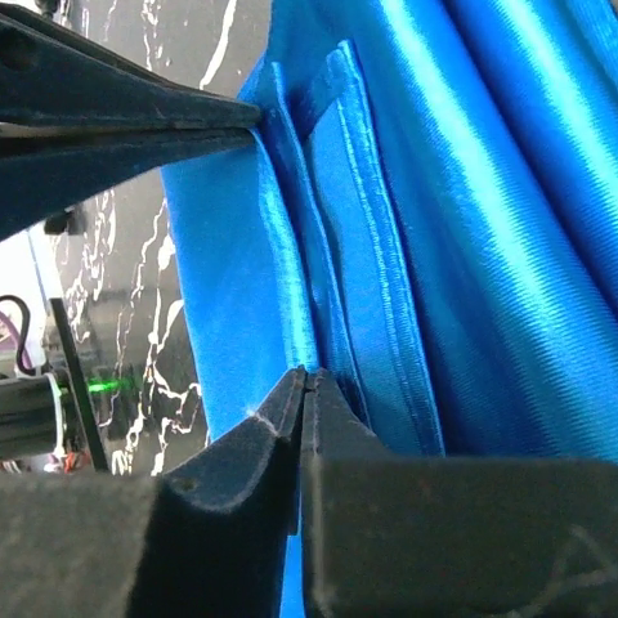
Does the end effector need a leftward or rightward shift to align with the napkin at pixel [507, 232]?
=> right
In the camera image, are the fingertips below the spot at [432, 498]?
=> no
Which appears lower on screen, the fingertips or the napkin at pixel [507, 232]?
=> the fingertips
